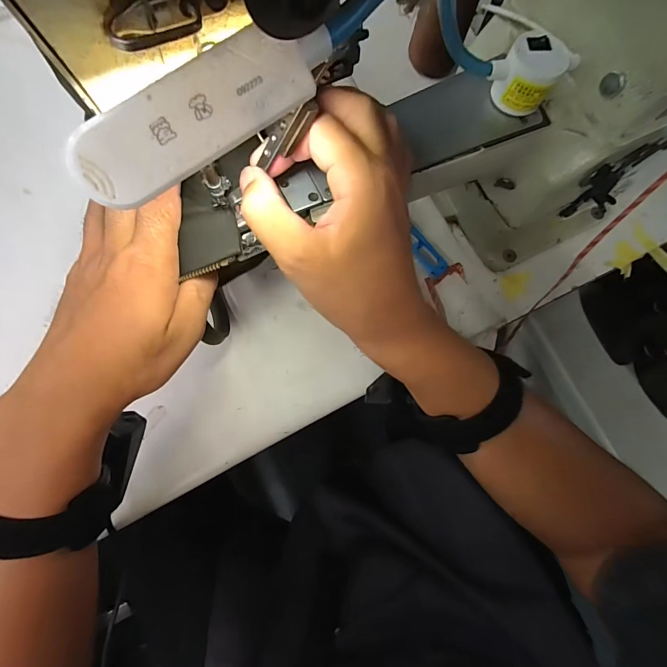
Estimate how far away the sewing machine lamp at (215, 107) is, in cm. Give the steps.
Endpoints: (78, 182), (328, 31)
Actual span ≈ 8.9 cm
Span in pixels = sqrt((328 - 78)^2 + (182 - 31)^2) = 292 px
Focal length ≈ 350 px
Depth = focal length * actual span / span in pixels = 350 * 8.9 / 292 = 10.7 cm
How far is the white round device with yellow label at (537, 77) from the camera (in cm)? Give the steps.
Endpoints: (557, 38), (495, 106)
Actual span ≈ 6.1 cm
Span in pixels = sqrt((557 - 495)^2 + (106 - 38)^2) = 92 px
Depth = focal length * actual span / span in pixels = 350 * 6.1 / 92 = 23.2 cm
